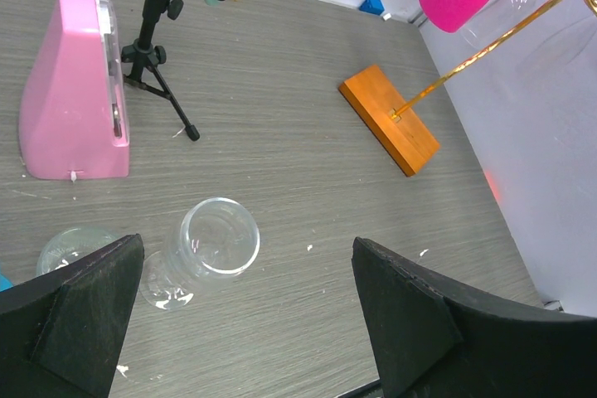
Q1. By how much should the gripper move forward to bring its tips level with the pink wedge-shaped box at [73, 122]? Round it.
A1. ~0.18 m

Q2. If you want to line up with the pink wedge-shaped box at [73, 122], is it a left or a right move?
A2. left

